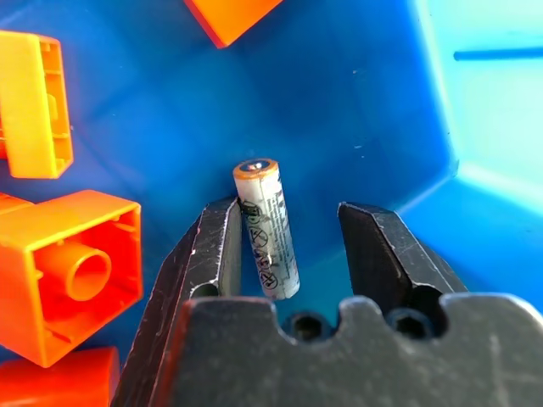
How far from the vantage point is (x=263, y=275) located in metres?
0.117

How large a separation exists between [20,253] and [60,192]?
1.31 inches

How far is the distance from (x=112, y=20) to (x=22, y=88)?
0.094ft

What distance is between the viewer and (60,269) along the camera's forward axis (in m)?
0.077

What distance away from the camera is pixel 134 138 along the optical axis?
0.099m

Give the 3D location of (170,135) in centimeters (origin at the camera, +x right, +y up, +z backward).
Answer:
(-2.9, 2.1, -10.2)

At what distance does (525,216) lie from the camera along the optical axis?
0.111 meters

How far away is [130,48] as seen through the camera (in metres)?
0.091

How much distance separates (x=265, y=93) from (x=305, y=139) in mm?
20

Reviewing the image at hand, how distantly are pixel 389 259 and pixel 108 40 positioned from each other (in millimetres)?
90

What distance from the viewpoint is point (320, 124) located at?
0.368 feet

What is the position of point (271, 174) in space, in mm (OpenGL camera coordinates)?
(1, 9, -102)

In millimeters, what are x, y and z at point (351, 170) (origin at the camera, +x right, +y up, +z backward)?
(30, 12, -121)

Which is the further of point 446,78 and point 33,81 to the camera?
point 446,78

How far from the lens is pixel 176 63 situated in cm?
9.5

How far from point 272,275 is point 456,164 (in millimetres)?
84

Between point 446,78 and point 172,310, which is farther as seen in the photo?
point 446,78

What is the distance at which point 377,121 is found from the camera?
0.382 ft

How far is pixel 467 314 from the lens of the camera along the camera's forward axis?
0.192 feet

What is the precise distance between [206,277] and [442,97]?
104mm

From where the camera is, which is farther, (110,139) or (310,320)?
(110,139)
